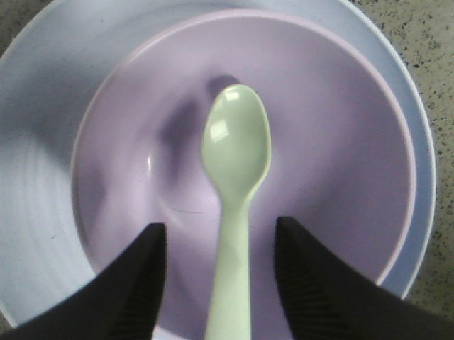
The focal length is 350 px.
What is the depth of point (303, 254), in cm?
9.8
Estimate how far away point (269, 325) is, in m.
0.145
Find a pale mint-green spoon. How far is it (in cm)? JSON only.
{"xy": [237, 136], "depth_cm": 16.6}
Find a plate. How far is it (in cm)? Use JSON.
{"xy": [341, 175], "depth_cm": 16.5}
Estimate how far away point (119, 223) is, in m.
0.151
